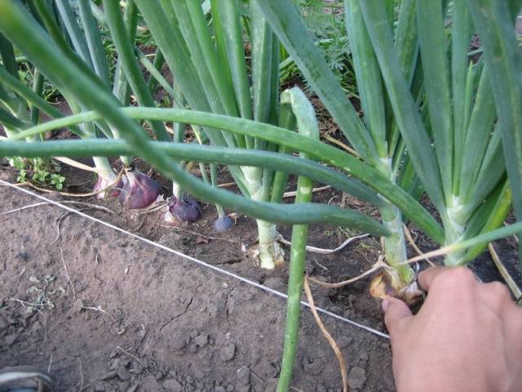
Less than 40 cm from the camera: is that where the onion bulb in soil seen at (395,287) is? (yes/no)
No.
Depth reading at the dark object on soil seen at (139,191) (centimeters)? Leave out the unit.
85.8
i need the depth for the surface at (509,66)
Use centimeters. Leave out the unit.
52.3
